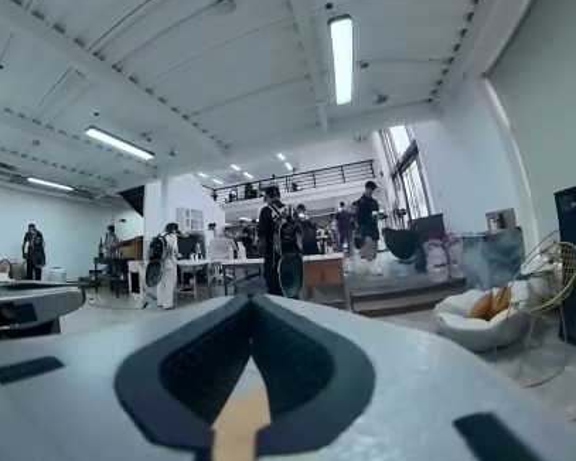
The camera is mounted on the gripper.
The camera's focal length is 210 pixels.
Prompt: I need the depth offset of point (251, 147) relative to point (300, 96), please. Give it in m.
Response: 1.12

Prompt: I need the depth offset of point (304, 135) relative to point (154, 91), please. Give it in m.
Response: 1.56

Prompt: I need the depth offset of point (439, 136) relative to point (132, 106), please. Give it in m.
Response: 1.16

Prompt: What's the range from the camera to point (398, 71)? Give it in m.
Response: 2.13

Prompt: What's the spatial distance between point (251, 147) and point (439, 136)? Give it in m.
Response: 3.32

Prompt: Estimate the distance that separates point (300, 96) and point (304, 135). Give it in m.
Response: 0.91

